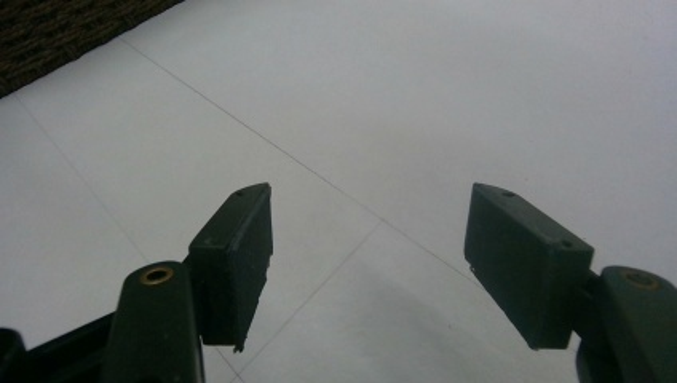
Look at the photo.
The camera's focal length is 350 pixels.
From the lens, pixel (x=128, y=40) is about 294 mm away.
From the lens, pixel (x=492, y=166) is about 180 mm away.
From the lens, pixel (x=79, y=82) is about 268 mm away.
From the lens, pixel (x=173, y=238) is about 177 mm away.
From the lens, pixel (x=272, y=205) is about 181 mm away.
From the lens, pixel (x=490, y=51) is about 232 mm away.
